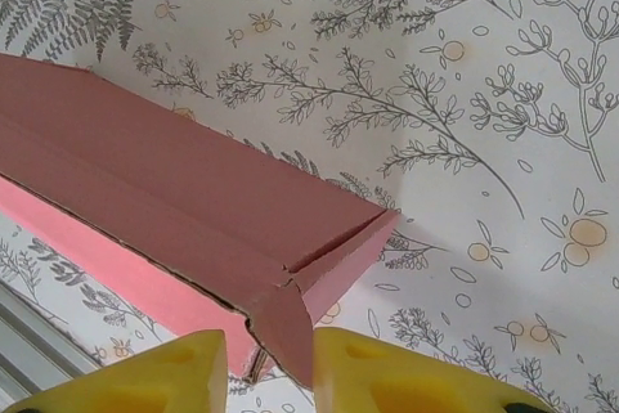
[INFO] hand-frame displacement to the paper box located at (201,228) (millimeters; count left and up and forward as positive): [16, 5, 35]
